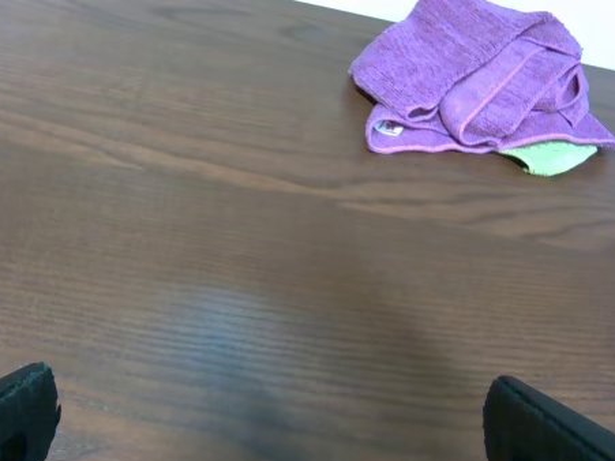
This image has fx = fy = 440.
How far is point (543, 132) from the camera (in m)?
0.38
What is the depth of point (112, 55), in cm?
39.5
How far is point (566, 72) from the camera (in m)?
0.39
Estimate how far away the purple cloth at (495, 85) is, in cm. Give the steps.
Real size ≈ 22.3 cm
Endpoints: (351, 66), (588, 98)
Size in pixels = √((588 - 351)² + (98 - 66)²) = 239 px
Distance = focal length · real size / size in pixels = 440 · 22.3 / 239 = 41.1 cm
